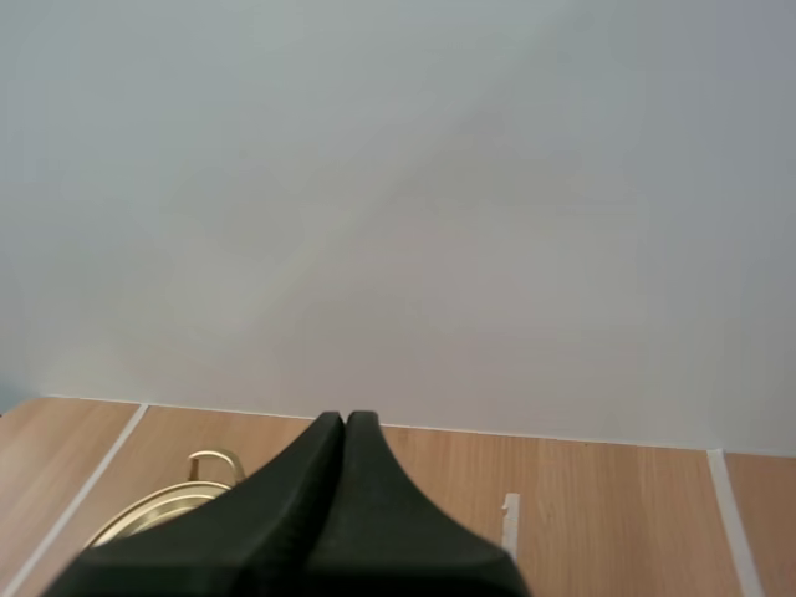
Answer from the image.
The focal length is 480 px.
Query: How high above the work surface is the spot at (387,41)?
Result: It's 0.352 m up.
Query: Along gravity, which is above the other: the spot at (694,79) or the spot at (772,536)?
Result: It's the spot at (694,79).
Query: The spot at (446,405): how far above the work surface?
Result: Its height is 0.040 m.
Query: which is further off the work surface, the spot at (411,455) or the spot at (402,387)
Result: The spot at (402,387) is higher.
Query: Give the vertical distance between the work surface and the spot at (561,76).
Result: It's 0.322 m up.
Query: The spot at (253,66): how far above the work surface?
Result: Its height is 0.352 m.
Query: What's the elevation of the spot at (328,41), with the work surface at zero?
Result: It's 0.357 m up.
